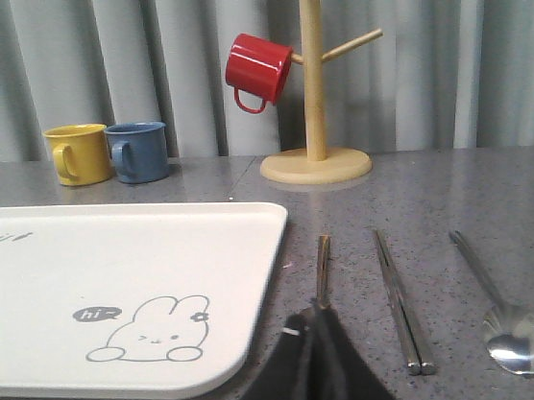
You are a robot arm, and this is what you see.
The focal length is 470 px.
If the image were rotated 180 degrees, which side would the spoon @ (514, 336) be on, left or right? Format: JSON -> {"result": "left"}
If the gripper was sweeping leftward in the camera view to line up with the spoon @ (514, 336) and stopped now, which describes its error, stopped short or overshot? Format: JSON -> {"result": "overshot"}
